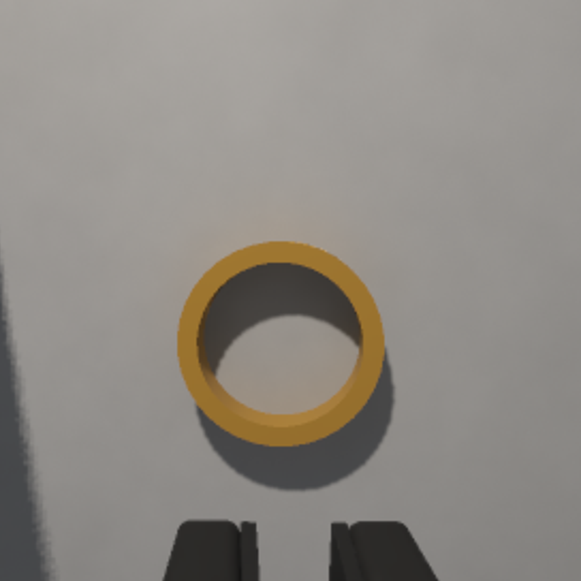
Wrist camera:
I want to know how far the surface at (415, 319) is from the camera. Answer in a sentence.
Judging by eye, the surface at (415, 319) is 14.8 inches from the camera.

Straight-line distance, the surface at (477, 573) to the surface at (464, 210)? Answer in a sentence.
The direct distance between the surface at (477, 573) and the surface at (464, 210) works out to 7.0 inches.

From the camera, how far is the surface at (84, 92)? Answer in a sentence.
The range from the camera to the surface at (84, 92) is 14.6 inches.

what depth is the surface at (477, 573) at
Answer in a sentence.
Judging by eye, the surface at (477, 573) is 15.1 inches from the camera.

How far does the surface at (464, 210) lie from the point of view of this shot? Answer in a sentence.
The camera is separated from the surface at (464, 210) by 14.6 inches.

